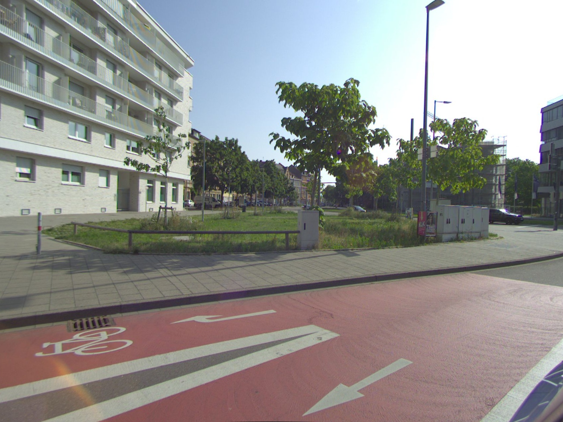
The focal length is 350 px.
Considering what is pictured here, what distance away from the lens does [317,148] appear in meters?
12.1

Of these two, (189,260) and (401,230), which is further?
(401,230)

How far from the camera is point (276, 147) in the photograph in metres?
13.4

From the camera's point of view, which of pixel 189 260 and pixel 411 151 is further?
pixel 411 151

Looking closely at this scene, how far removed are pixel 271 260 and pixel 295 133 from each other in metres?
5.34

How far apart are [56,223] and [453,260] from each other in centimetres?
1813

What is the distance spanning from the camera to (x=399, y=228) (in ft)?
51.7

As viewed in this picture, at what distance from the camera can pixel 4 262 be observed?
6908mm

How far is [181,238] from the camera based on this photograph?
37.5ft

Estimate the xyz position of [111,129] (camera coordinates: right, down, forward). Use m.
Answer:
(-13.92, -6.42, 28.13)

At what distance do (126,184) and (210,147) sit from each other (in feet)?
80.3

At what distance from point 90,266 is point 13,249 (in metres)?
3.09

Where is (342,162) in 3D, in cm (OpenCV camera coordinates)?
(231, -177, 1334)

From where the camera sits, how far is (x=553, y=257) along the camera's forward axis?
1141 centimetres

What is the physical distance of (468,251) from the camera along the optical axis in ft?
36.3

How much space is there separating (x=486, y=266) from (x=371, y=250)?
2951 millimetres

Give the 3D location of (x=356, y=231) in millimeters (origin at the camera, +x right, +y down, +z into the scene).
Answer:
(3067, 798, 14261)

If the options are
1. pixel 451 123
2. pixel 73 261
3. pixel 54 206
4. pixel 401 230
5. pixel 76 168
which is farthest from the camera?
pixel 76 168

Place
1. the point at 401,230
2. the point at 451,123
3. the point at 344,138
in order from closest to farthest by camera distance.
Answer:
1. the point at 344,138
2. the point at 401,230
3. the point at 451,123

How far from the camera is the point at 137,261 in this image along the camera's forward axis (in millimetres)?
7564

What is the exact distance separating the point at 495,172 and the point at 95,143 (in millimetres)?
77301

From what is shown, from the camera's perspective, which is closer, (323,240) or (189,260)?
(189,260)

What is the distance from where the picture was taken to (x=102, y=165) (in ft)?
91.3
